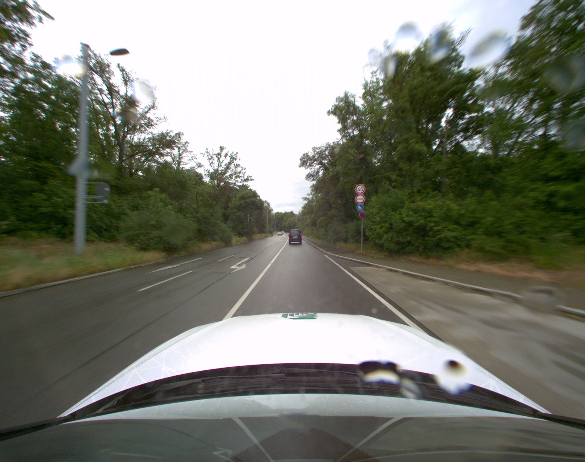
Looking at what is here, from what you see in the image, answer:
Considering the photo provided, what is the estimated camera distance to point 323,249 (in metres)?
16.7

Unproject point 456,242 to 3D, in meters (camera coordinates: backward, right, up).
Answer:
(-9.42, 6.89, -0.56)

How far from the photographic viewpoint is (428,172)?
11.3m

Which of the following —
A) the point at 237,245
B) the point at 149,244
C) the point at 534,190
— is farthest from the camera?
the point at 237,245

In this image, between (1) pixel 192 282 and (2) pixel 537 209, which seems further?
(2) pixel 537 209

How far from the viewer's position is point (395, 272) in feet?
26.4

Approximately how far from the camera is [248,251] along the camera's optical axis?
17.3 metres

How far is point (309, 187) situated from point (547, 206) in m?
42.3

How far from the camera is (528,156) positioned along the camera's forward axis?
8797 mm

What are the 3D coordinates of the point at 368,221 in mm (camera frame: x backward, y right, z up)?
(-12782, 4193, 483)

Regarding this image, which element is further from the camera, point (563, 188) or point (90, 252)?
point (90, 252)

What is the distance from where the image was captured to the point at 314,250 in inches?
698

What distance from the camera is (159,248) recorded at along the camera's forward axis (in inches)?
479

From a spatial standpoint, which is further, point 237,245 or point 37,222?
point 237,245

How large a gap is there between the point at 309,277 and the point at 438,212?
6.91m

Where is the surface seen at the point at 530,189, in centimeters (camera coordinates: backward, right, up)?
(-838, 897, 152)

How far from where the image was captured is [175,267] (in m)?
9.72

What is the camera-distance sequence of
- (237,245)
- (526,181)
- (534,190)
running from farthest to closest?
(237,245) > (526,181) > (534,190)

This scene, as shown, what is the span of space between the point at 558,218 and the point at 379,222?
6.21 m

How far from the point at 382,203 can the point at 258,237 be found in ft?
115

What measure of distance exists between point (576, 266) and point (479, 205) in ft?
15.4

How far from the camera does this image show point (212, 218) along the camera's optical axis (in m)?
19.2

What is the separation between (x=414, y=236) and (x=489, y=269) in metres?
3.46
